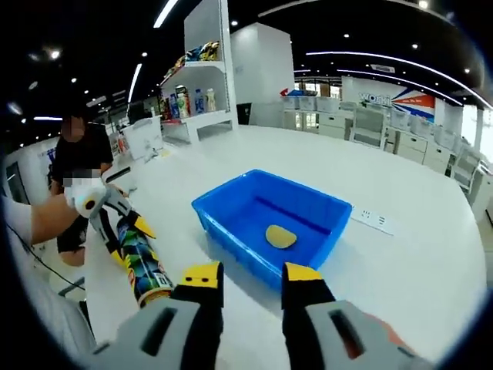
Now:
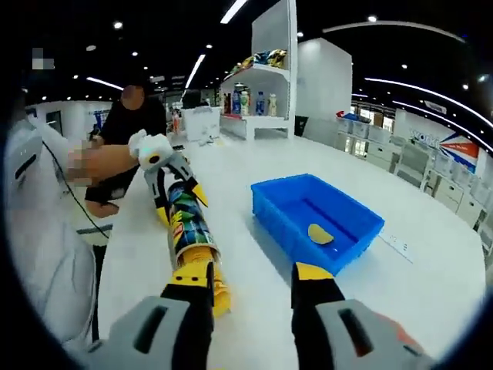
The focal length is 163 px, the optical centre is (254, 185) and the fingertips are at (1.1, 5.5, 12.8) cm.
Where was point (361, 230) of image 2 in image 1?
[328, 221]
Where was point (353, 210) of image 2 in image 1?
[313, 200]
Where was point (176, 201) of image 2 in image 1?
[123, 243]
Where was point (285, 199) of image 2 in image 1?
[233, 206]
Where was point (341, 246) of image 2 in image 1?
[309, 243]
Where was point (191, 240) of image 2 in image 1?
[144, 288]
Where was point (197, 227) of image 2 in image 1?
[147, 270]
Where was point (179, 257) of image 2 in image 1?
[140, 303]
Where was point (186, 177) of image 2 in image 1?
[126, 213]
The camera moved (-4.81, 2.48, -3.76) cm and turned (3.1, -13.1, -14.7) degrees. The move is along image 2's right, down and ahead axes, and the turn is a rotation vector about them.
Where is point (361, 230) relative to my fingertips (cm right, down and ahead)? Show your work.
Same point in image 1: (328, 221)
Lens distortion: too large to triangulate
Depth by eye ≈ 26.5 cm
Right of the camera ≈ 21.4 cm
Down from the camera ≈ 9.1 cm
Offset = (right, down, depth) − fingertips = (21.4, 9.1, 26.5) − (1.1, 5.5, 12.8) = (20.3, 3.6, 13.7) cm
Between the fingers? no
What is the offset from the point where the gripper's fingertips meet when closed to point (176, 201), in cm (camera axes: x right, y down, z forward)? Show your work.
Same point in image 1: (123, 243)
Lens distortion: too large to triangulate
Depth by eye ≈ 28.3 cm
Right of the camera ≈ -14.8 cm
Down from the camera ≈ 3.1 cm
Offset = (right, down, depth) − fingertips = (-14.8, 3.1, 28.3) − (1.1, 5.5, 12.8) = (-15.9, -2.4, 15.5) cm
Between the fingers? no
